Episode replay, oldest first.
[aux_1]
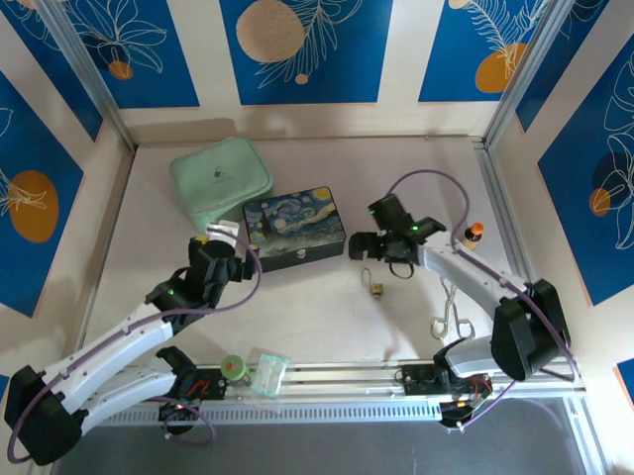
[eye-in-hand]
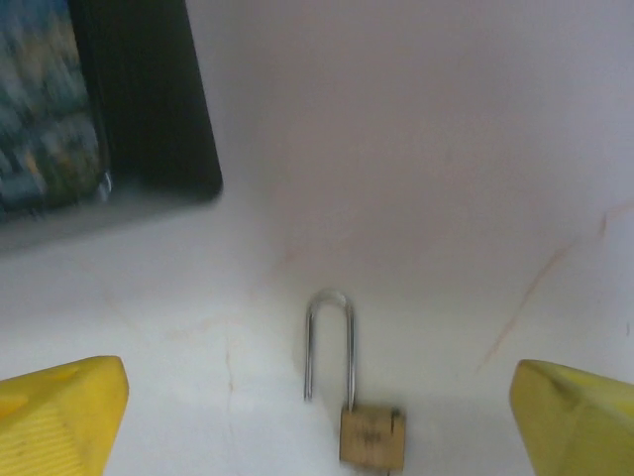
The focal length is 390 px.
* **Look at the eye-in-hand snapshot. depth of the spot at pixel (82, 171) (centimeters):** 11.6
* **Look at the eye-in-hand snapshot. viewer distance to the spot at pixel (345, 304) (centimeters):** 18.9
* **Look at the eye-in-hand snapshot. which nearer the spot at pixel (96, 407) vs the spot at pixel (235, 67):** spot at pixel (96, 407)
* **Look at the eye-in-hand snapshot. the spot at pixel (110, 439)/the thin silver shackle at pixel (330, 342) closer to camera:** spot at pixel (110, 439)
